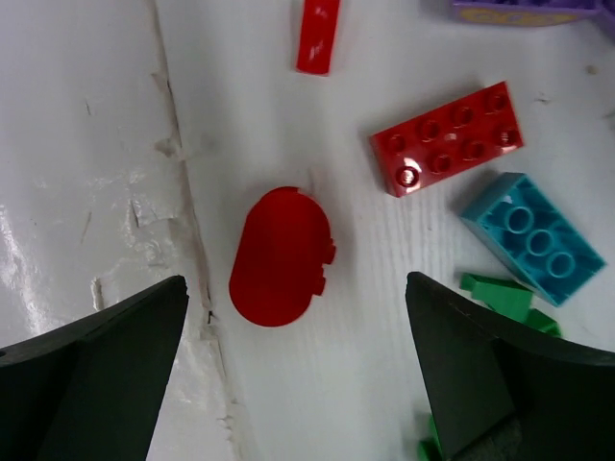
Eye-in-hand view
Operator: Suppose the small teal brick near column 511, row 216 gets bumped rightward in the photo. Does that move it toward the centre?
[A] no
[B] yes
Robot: [A]
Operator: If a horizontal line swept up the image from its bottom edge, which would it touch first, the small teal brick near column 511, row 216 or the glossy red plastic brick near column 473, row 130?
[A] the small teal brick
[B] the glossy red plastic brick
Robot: [A]
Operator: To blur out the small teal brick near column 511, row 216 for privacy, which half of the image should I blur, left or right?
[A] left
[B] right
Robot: [B]
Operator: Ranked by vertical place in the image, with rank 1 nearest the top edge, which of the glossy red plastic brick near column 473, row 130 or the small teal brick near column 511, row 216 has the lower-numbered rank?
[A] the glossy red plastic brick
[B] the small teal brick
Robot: [A]
